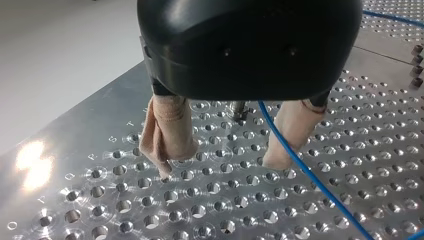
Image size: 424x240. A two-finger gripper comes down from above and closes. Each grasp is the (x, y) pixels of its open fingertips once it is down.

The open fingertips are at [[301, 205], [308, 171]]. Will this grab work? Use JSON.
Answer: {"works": true}

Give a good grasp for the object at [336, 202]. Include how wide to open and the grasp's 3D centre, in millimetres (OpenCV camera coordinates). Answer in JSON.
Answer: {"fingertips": [[307, 175], [333, 211]], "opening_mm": 29, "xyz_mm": [68, 42, 200]}

